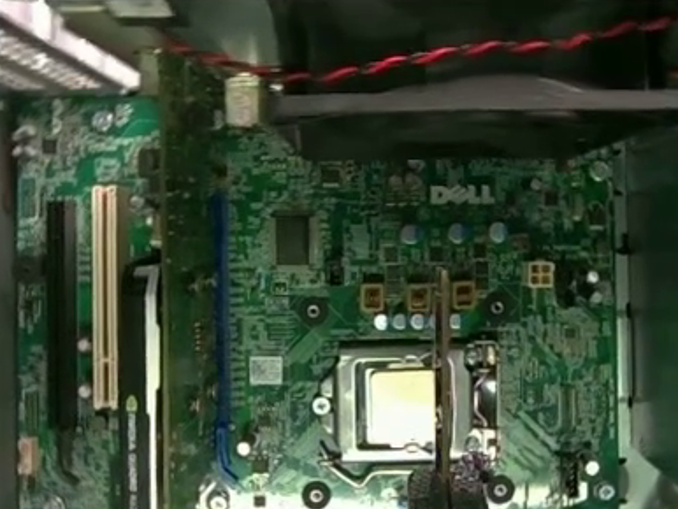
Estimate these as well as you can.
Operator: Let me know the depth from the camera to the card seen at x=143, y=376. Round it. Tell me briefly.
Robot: The depth is 0.22 meters.
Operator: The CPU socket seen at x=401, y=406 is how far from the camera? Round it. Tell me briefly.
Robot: Maybe 0.28 meters.
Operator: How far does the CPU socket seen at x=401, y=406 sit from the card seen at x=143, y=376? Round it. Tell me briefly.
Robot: 0.11 meters or so.
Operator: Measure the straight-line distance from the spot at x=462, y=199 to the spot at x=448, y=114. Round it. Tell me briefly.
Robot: I get 0.14 meters.
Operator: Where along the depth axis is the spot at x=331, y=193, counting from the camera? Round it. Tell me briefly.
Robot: 0.29 meters.
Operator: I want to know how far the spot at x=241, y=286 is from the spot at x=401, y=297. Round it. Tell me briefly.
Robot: It's about 0.07 meters.
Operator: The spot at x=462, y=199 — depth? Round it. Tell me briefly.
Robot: It's 0.28 meters away.
